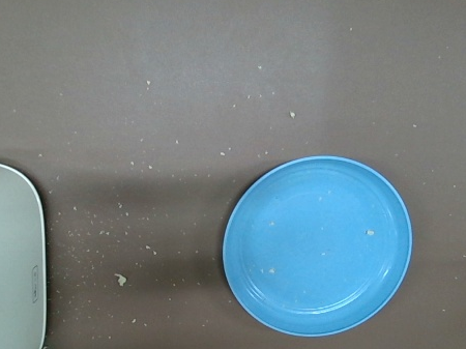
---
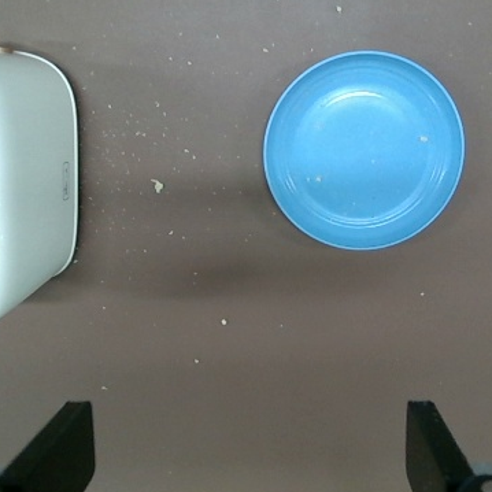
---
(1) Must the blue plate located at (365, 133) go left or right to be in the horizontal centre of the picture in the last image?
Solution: Left.
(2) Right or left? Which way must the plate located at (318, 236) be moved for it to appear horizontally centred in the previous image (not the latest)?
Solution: Left.
